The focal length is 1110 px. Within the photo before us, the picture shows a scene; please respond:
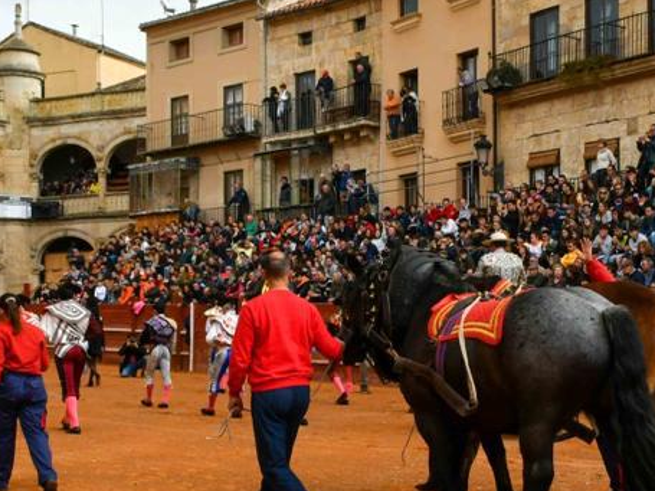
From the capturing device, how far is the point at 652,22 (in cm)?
2538

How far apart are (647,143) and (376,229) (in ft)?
26.5

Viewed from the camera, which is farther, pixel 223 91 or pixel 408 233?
pixel 223 91

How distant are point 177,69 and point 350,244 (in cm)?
1799

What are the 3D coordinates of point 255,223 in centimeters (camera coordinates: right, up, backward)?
(-225, 67, -3518)

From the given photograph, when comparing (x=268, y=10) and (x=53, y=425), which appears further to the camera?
(x=268, y=10)

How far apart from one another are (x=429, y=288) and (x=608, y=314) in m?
1.52

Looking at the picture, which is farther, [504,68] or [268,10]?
[268,10]

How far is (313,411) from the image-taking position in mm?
16602

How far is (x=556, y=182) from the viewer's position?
23716mm

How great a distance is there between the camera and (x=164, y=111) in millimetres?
43884

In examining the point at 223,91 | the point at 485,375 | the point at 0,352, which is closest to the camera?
the point at 485,375

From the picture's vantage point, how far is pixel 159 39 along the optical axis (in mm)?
43892

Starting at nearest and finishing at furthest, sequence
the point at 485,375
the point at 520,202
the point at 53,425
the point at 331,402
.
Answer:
the point at 485,375, the point at 53,425, the point at 331,402, the point at 520,202

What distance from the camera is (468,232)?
79.9 ft

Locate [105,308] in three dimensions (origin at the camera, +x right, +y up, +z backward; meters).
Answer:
(-6.20, -1.79, -31.45)

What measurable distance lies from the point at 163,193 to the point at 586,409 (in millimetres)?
37863

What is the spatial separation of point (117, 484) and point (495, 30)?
23.1 meters

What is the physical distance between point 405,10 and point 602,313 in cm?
2902

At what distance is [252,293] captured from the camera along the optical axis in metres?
21.3

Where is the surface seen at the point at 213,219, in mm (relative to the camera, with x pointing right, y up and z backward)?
(-4150, 935, -41006)

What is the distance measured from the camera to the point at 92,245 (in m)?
48.8

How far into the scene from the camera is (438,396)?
22.9 feet
